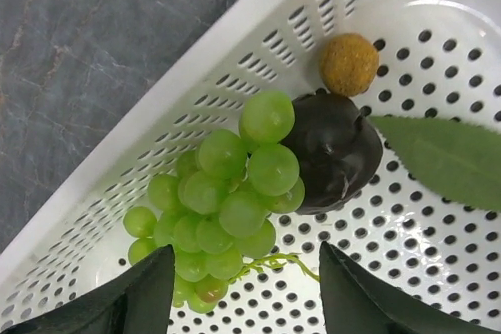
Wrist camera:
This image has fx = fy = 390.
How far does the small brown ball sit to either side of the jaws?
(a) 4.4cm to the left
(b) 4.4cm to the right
b
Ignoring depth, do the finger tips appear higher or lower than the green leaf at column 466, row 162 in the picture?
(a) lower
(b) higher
a
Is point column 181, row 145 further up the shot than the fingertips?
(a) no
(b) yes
b
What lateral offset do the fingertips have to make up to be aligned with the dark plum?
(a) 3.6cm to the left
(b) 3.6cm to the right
b
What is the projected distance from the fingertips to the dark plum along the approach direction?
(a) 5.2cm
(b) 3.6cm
b
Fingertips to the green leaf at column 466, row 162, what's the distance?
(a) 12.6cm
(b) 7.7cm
a
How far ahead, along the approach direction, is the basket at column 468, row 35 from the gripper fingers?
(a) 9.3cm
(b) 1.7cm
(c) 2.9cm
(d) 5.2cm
a
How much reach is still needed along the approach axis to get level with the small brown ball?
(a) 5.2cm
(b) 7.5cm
b
